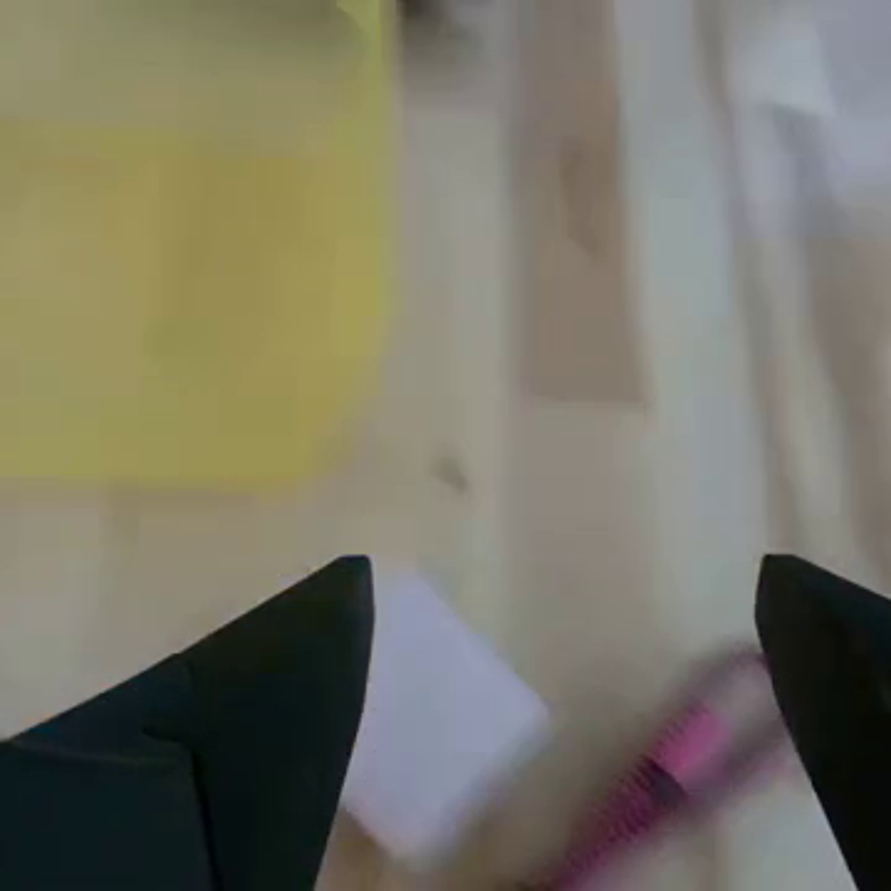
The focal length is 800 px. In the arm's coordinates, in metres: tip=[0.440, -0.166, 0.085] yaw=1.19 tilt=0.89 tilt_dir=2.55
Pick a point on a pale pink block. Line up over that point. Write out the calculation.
Pale pink block: pixel (424, 738)
Going straight down, the gripper lands at: (466, 706)
Error right in the image ≈ -0.008 m
Error up in the image ≈ -0.007 m
Image right, in the arm's axes = (cos(yaw), sin(yaw)) = (cos(1.19), sin(1.19)) = (0.372, 0.928)
Image up, in the arm's axes = (-sin(yaw), cos(yaw)) = (-0.928, 0.372)
Move = error right · image right + error up · image up = -0.008 · (0.372, 0.928) + (-0.007) · (-0.928, 0.372) = (0.004, -0.010) m
Goal = tip + move = (0.440, -0.166) + (0.004, -0.010) = (0.444, -0.176) m
Length of the move = √(0.004² + (-0.010)²) = 0.011 m
Lined up before the move (within 0.02 m)? 0.011 < 0.02, so yes
